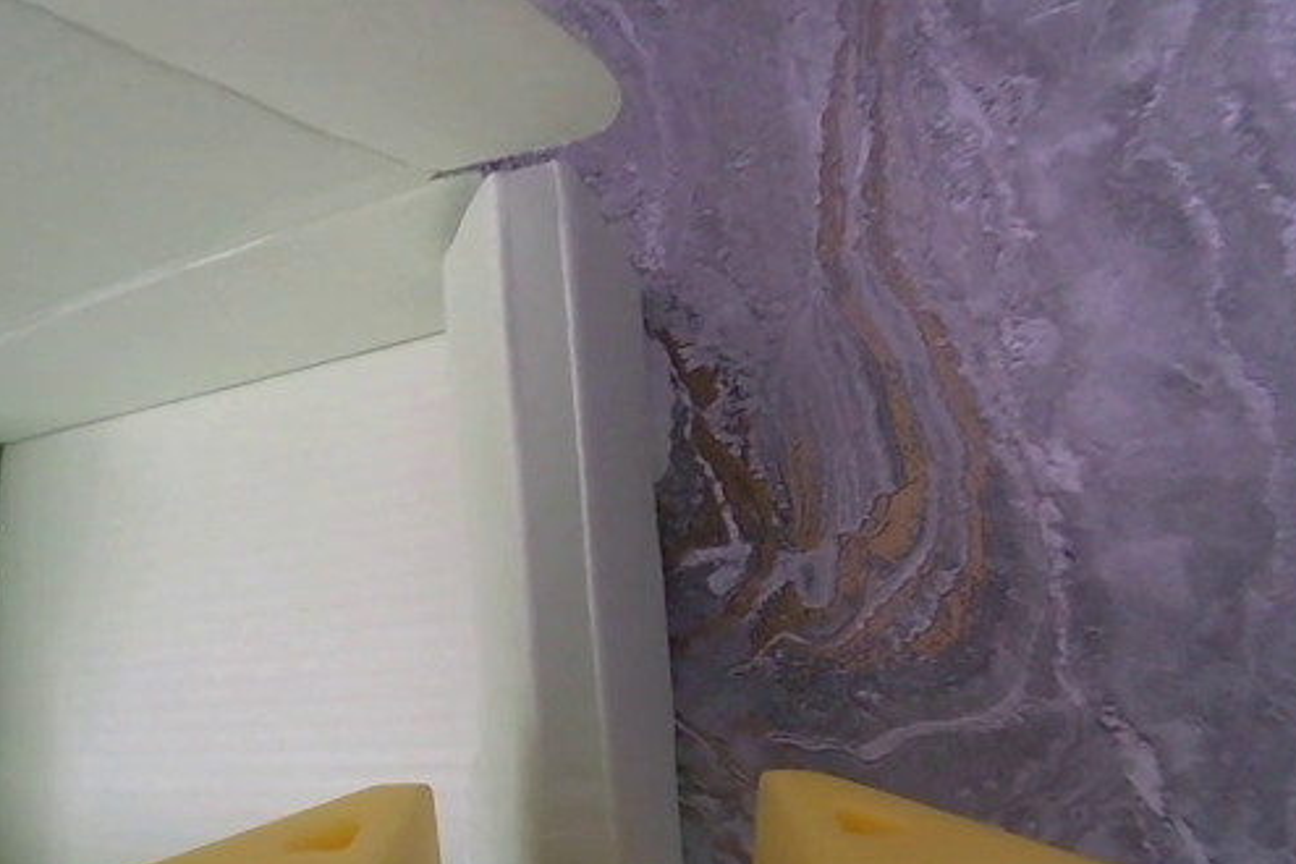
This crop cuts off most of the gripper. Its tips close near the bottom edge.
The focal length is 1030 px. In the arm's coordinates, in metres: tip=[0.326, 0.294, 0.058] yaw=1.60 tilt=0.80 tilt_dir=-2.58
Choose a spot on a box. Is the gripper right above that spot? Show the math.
Box: at (205, 475)
Spot straight below the gripper: (596, 825)
Error right in the image ≈ -0.083 m
Error up in the image ≈ 0.046 m
Image right, in the arm's axes = (cos(yaw), sin(yaw)) = (cos(1.60), sin(1.60)) = (-0.029, 1.000)
Image up, in the arm's axes = (-sin(yaw), cos(yaw)) = (-1.000, -0.029)
Move = error right · image right + error up · image up = -0.083 · (-0.029, 1.000) + 0.046 · (-1.000, -0.029) = (-0.044, -0.084) m
New position = tip + move = (0.326, 0.294) + (-0.044, -0.084) = (0.282, 0.210) m
Distance to move = √((-0.044)² + (-0.084)²) = 0.095 m
Lined up (within 0.02 m)? 0.095 ≥ 0.02, so no
